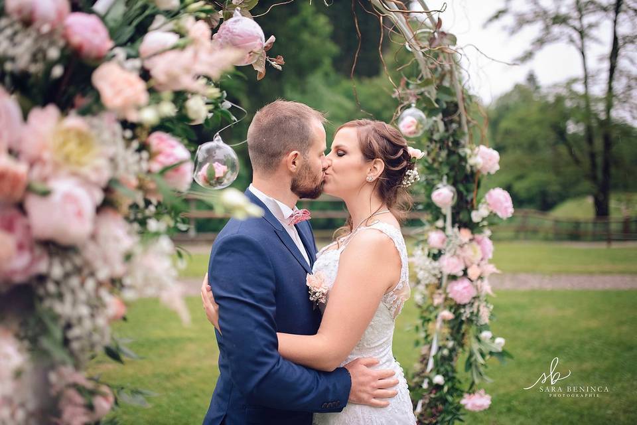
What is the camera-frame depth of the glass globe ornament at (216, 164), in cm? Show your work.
Edge pixels: (217, 133), (217, 189)
Actual size across the line of sight ≈ 25.1 cm
Apparent size = 189 - 133 = 56 px
Focal length ≈ 490 px
Depth = focal length · actual size / apparent size = 490 · 25.1 / 56 = 219.6 cm
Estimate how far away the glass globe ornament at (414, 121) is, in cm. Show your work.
Edge pixels: (422, 111), (401, 133)
Actual size across the line of sight ≈ 20.4 cm
Apparent size = √((422 - 401)² + (133 - 111)²) = 30 px
Depth = focal length · actual size / apparent size = 490 · 20.4 / 30 = 333.2 cm
